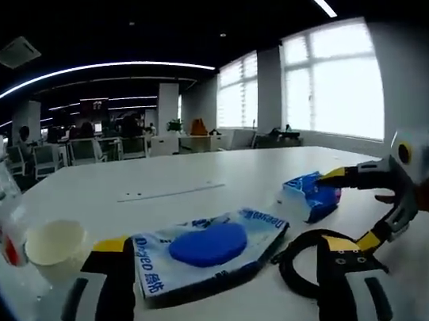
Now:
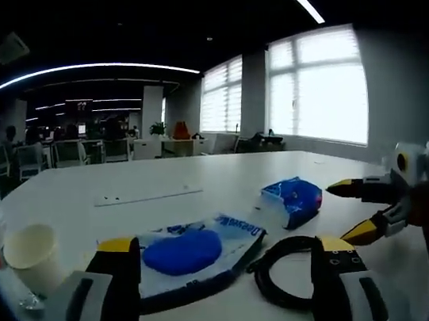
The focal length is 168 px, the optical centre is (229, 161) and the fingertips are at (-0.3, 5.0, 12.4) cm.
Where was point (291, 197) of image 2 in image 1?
[313, 192]
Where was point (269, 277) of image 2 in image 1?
[293, 267]
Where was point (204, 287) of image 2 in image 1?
[233, 277]
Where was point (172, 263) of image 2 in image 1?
[199, 255]
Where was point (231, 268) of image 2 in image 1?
[258, 259]
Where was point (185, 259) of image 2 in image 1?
[212, 251]
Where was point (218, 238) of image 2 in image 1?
[243, 230]
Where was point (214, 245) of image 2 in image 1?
[240, 237]
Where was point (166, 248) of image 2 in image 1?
[192, 241]
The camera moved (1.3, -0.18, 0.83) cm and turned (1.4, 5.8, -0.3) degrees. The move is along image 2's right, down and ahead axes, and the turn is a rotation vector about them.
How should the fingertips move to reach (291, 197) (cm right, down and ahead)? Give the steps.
Match in image 1: (313, 192)
Lens distortion: too large to triangulate
Estimated depth ≈ 30.7 cm
Right of the camera ≈ 12.2 cm
Down from the camera ≈ 7.1 cm
From the fingertips = (right, down, depth) − fingertips = (12.2, 7.1, 30.7) − (-0.3, 5.0, 12.4) = (12.5, 2.1, 18.3) cm
Is that point where the fingertips would close? no
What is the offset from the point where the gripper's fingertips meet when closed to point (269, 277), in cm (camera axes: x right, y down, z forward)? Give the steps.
Match in image 1: (293, 267)
Lens distortion: too large to triangulate
Estimated depth ≈ 15.6 cm
Right of the camera ≈ 4.6 cm
Down from the camera ≈ 13.3 cm
From the fingertips = (right, down, depth) − fingertips = (4.6, 13.3, 15.6) − (-0.3, 5.0, 12.4) = (4.9, 8.3, 3.2) cm
Is that point where the fingertips would close? no
